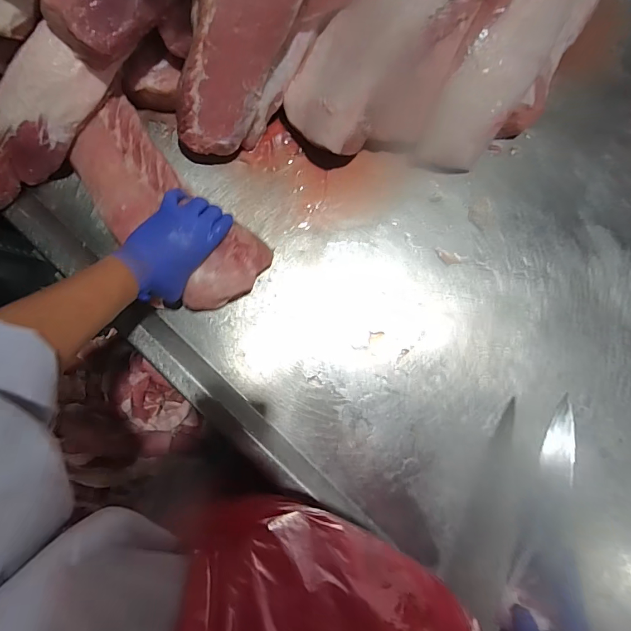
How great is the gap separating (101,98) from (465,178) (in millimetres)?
525

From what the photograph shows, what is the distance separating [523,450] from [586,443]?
0.302 ft

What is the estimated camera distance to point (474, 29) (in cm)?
51.3

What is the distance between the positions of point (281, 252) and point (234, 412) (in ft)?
0.76

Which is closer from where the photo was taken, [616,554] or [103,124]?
[103,124]

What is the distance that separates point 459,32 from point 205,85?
1.074 ft

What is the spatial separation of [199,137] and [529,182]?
0.48 m

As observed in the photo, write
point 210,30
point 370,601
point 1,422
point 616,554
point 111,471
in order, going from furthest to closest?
point 111,471, point 616,554, point 210,30, point 370,601, point 1,422

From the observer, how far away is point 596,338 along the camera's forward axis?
623mm

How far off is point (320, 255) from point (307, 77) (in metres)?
0.25

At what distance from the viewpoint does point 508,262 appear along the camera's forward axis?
0.61 m

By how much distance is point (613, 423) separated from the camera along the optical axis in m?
0.61

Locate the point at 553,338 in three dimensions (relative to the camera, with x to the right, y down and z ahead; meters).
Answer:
(0.318, 0.026, 0.618)

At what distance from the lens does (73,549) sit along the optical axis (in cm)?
21.1

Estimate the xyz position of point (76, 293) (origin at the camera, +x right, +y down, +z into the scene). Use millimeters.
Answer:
(-244, -23, 384)

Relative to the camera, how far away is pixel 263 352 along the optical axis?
0.58 metres

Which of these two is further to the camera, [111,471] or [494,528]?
[111,471]

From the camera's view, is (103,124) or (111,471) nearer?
(103,124)

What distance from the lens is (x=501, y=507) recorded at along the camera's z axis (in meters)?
0.59

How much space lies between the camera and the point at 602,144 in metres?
0.63

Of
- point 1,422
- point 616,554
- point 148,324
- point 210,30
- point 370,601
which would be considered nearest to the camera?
point 1,422

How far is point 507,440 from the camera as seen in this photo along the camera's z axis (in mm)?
600

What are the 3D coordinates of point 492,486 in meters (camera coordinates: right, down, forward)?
(0.221, 0.216, 0.594)
